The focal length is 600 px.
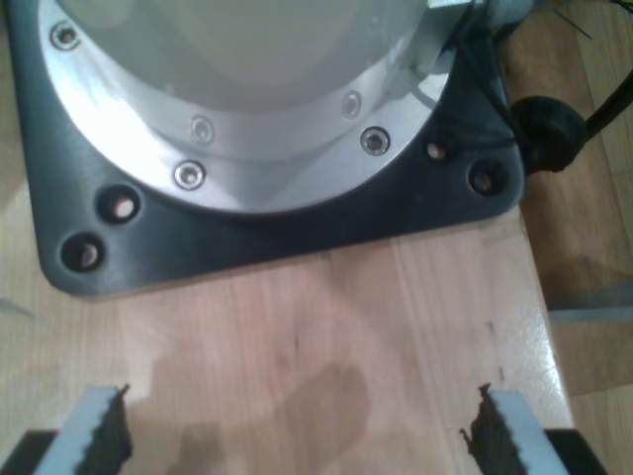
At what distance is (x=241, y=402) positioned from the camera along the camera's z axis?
7.01 inches

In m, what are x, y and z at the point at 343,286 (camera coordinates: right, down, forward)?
(0.008, 0.014, 0.185)

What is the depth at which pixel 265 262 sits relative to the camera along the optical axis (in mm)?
182

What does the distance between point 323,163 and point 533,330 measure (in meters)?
0.082

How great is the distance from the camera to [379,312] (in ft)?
0.605

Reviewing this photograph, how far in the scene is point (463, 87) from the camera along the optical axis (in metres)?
0.191

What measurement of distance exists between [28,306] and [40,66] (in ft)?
0.234

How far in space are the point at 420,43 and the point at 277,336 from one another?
9.3cm

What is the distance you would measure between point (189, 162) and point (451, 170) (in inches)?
3.14

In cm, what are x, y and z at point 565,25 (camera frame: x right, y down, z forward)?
(42.0, -36.7, 103.2)

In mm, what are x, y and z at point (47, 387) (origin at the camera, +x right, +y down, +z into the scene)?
(-78, 42, 175)

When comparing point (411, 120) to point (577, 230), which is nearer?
point (411, 120)

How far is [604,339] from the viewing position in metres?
0.925

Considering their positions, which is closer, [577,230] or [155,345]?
[155,345]

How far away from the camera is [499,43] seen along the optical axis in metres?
0.187

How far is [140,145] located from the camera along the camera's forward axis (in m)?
0.171

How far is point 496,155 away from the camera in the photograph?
0.623 feet

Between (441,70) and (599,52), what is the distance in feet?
3.267

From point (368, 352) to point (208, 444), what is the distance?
0.054 metres

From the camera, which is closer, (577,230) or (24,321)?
(24,321)

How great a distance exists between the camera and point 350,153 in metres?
0.175
